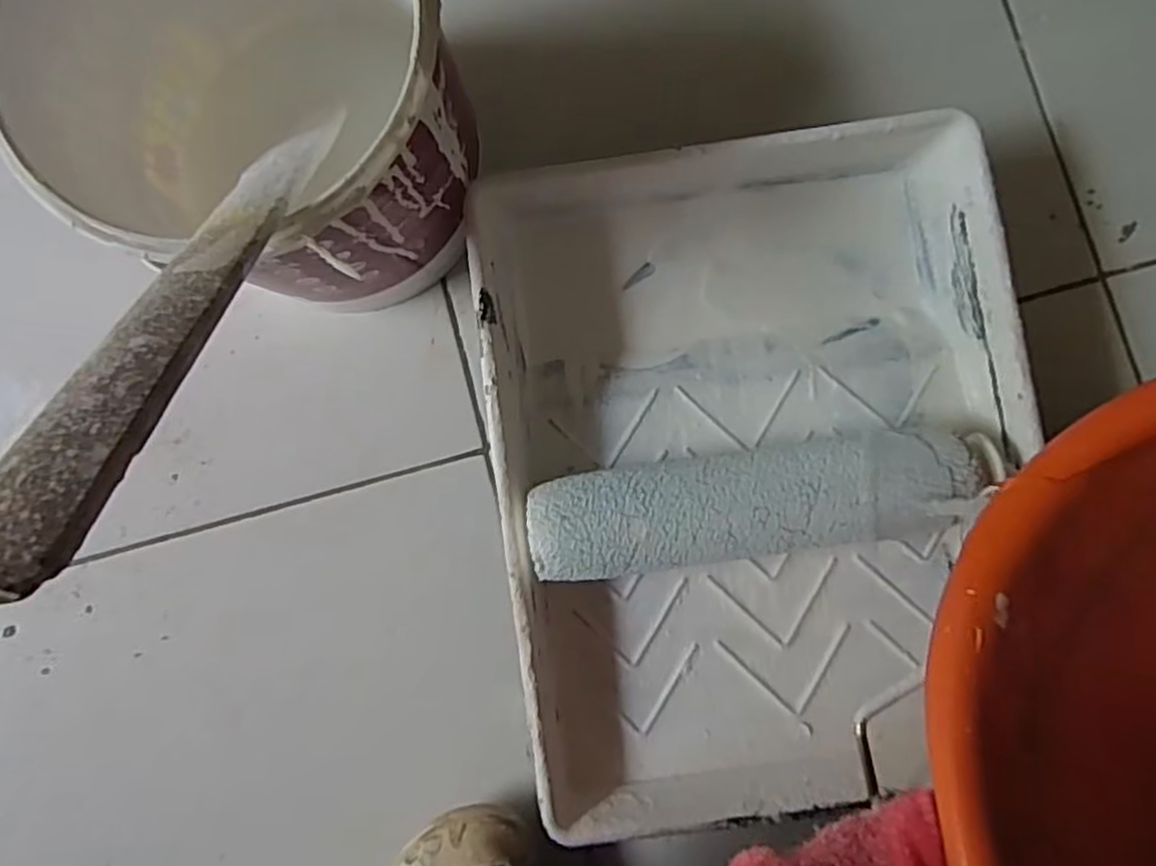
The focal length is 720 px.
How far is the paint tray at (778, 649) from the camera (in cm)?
41.0
